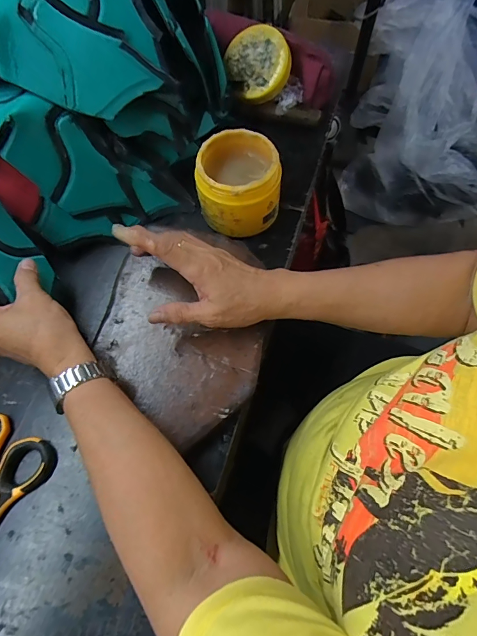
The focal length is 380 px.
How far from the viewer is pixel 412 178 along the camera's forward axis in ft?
3.945

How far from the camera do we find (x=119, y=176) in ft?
1.416

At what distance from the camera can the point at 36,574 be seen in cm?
32.7

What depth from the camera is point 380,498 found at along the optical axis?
0.766 feet

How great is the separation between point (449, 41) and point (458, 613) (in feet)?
4.882

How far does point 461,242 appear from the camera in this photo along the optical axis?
134.4 cm

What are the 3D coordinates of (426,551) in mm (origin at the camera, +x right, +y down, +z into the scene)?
(96, 119, 191)

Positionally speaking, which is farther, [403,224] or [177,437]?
[403,224]

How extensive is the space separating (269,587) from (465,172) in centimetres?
133.5

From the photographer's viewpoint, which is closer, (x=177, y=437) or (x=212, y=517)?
(x=212, y=517)

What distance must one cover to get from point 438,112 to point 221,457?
130.7 cm

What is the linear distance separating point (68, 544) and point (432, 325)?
393 mm

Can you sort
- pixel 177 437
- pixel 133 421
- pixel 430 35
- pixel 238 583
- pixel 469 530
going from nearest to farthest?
pixel 469 530
pixel 238 583
pixel 133 421
pixel 177 437
pixel 430 35

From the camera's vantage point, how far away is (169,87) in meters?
0.398

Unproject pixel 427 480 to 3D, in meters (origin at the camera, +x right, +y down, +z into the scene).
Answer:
(0.110, 0.095, 0.219)

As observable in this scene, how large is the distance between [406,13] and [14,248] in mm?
1377

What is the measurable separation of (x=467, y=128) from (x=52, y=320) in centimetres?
140.0

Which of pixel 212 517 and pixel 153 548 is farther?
pixel 212 517

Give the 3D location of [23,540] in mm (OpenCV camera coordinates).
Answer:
(-193, 200, 338)

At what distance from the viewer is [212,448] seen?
14.68 inches

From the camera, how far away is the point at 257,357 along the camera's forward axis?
38.3 centimetres

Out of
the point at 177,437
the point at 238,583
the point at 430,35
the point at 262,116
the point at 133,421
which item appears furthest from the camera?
the point at 430,35

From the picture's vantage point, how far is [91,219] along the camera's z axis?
44.3cm
